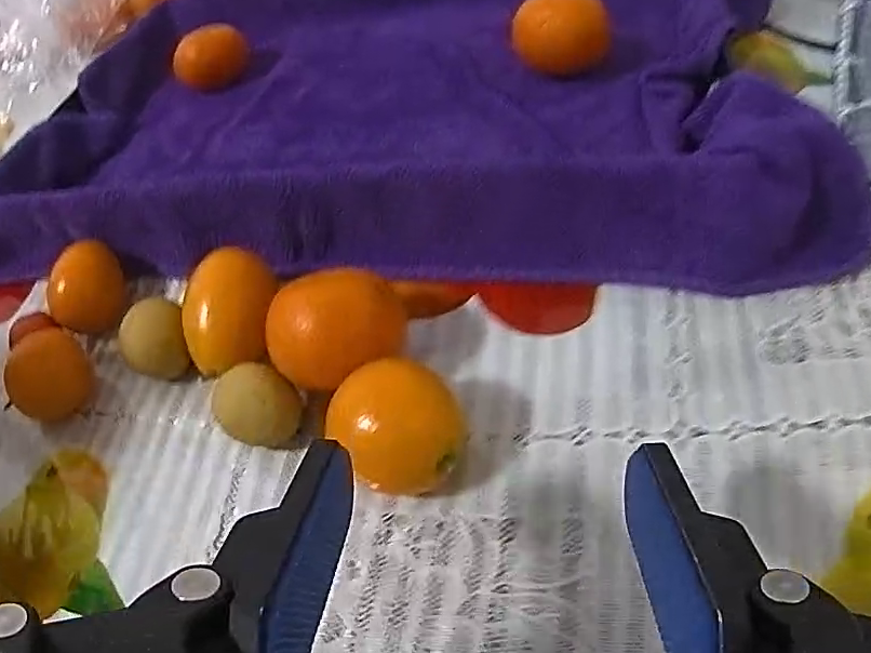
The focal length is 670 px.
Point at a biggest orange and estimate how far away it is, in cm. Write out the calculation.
Pixel: (338, 319)
Edges: (270, 359), (392, 291)
Span in the image = √((392 - 270)² + (359 - 291)²) = 140 px
Actual span ≈ 3.8 cm
Depth = focal length · actual span / span in the image = 670 · 3.8 / 140 = 18.2 cm
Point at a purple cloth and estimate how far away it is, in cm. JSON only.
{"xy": [386, 134], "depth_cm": 27.2}
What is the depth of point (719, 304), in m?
0.19
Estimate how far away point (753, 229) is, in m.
0.18
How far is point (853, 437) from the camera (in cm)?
15.4
